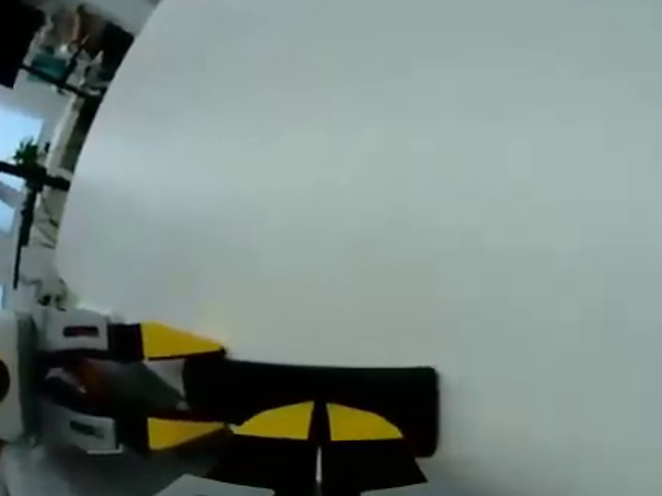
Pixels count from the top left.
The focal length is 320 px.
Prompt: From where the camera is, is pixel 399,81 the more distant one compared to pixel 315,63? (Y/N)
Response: N

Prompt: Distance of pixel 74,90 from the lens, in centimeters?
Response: 123.6 cm

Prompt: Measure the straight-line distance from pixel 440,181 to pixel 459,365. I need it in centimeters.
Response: 8.1 cm

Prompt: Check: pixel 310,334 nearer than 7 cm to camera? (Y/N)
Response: N

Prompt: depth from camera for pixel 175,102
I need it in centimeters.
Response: 30.7 cm

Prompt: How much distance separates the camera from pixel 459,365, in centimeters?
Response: 11.6 cm

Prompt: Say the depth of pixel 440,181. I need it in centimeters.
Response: 13.7 cm

